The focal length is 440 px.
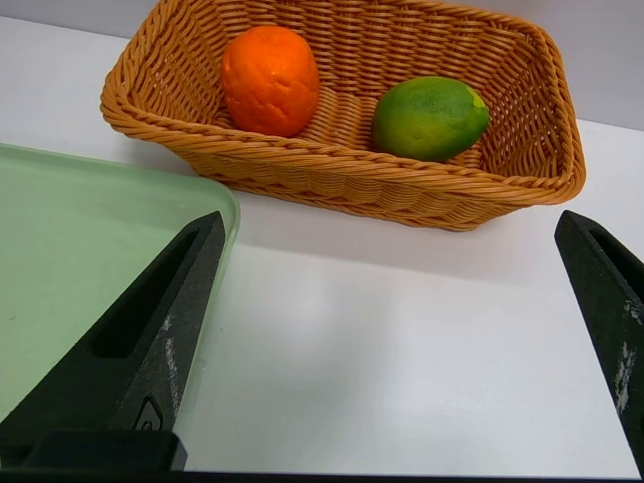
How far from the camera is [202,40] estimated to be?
353 mm

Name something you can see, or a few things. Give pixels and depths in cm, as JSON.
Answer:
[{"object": "green fruit", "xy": [430, 117], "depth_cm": 30.4}]

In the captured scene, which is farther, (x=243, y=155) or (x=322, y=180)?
(x=322, y=180)

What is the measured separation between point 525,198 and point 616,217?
18.2 cm

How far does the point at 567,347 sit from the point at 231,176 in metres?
0.268

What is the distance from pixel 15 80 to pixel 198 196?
0.718 feet

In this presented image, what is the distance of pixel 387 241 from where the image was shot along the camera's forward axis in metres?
0.334

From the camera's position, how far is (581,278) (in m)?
0.108

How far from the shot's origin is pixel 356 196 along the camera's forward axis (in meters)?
0.311

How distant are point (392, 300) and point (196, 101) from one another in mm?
215

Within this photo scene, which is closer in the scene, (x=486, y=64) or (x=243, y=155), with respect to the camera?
(x=243, y=155)

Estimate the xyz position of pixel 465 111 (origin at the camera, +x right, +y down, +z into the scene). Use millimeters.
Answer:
(101, -91, 302)

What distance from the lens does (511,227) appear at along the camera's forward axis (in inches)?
13.87

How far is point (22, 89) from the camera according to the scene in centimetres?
40.0

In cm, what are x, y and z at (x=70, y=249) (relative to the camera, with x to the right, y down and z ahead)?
(-17.0, 0.5, 30.6)

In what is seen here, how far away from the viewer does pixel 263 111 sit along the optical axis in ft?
1.039

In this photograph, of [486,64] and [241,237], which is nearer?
[241,237]

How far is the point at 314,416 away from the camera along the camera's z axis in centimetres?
25.4
